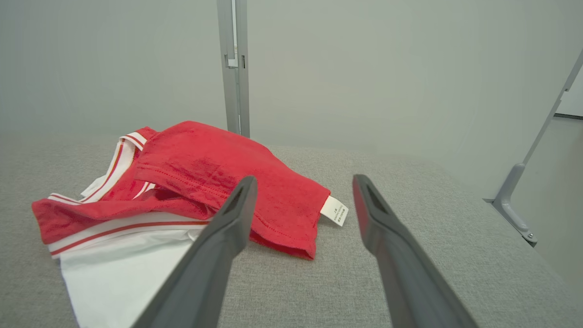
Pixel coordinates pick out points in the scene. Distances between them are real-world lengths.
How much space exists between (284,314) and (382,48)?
69.4 centimetres

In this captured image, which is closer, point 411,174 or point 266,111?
point 411,174

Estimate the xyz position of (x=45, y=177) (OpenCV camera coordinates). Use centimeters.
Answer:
(-34.8, 2.0, 32.7)

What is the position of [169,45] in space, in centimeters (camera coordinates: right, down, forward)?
(-34.2, -33.1, 66.3)

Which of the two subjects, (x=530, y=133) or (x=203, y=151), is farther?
(x=530, y=133)

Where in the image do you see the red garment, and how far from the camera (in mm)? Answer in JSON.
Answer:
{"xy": [218, 183], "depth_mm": 245}

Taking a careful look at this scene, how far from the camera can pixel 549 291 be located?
0.781 ft

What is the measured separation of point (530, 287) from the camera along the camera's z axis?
240mm

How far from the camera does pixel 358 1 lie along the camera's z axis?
0.607 m

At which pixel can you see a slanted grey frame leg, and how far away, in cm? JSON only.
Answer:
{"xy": [505, 198], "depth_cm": 86.6}

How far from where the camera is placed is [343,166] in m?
0.423

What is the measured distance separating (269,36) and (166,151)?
0.539m

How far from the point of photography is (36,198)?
288mm

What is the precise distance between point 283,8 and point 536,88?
79.3cm

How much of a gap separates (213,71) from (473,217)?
0.699m

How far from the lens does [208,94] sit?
728mm

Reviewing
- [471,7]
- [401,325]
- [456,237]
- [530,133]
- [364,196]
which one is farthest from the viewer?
[530,133]

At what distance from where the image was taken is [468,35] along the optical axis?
0.629 meters

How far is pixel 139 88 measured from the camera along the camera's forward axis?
2.367 feet
